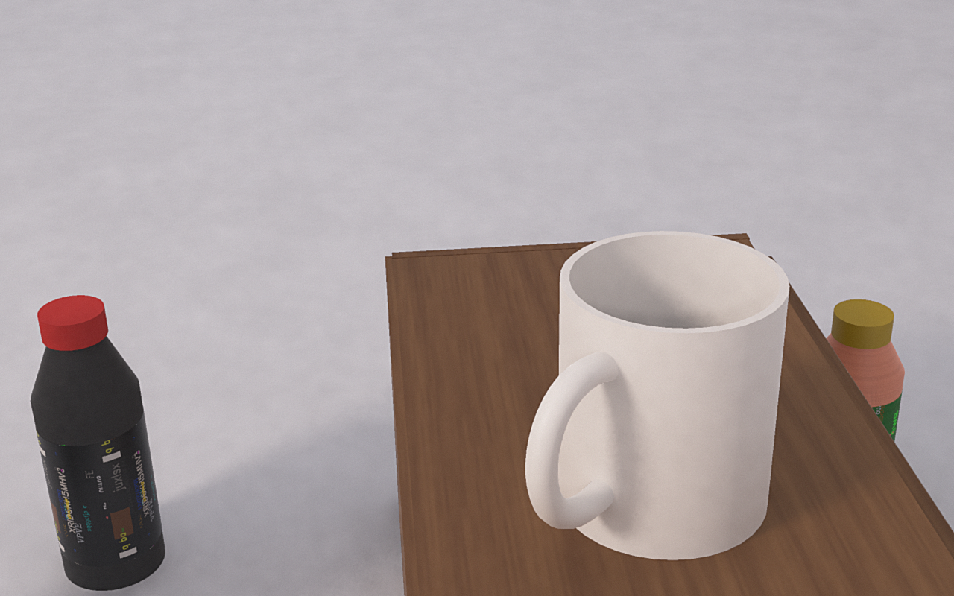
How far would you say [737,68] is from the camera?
137.4cm

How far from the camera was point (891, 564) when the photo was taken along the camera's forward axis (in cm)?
44.2

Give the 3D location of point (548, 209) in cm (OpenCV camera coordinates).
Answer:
(5.7, -7.0, 106.5)

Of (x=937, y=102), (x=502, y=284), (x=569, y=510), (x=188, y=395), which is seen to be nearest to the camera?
(x=569, y=510)

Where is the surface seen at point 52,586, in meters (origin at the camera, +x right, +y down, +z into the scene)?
(-0.210, 0.143, 0.665)

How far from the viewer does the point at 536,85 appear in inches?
52.70

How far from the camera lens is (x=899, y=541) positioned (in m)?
0.453

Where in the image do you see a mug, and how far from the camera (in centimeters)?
(662, 395), 41.7 centimeters

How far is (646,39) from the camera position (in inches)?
57.96

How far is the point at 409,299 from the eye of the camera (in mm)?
616

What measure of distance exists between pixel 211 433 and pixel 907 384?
421 mm

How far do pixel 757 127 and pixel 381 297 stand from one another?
0.457 meters

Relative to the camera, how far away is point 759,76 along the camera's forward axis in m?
1.351

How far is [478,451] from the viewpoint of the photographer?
50.5 centimetres

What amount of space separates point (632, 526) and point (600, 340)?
68 millimetres

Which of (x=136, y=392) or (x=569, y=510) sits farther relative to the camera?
(x=136, y=392)

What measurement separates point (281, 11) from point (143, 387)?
86.4 cm

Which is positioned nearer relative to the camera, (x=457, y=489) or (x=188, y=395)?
(x=457, y=489)
